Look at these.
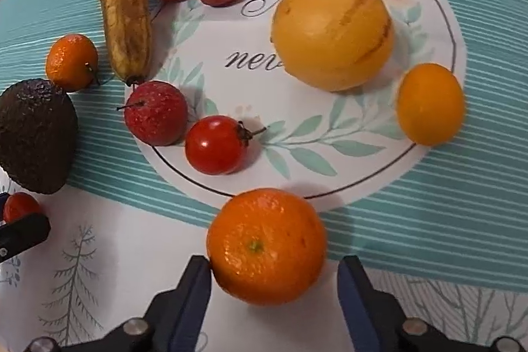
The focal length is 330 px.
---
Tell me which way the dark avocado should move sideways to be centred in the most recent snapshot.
right
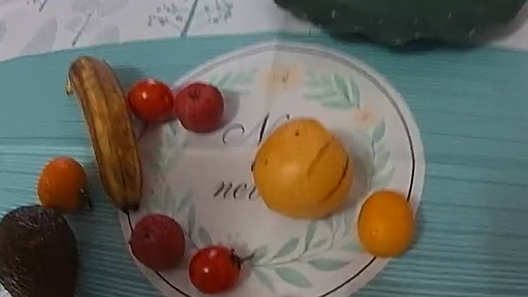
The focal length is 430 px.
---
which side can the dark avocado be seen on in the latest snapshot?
left
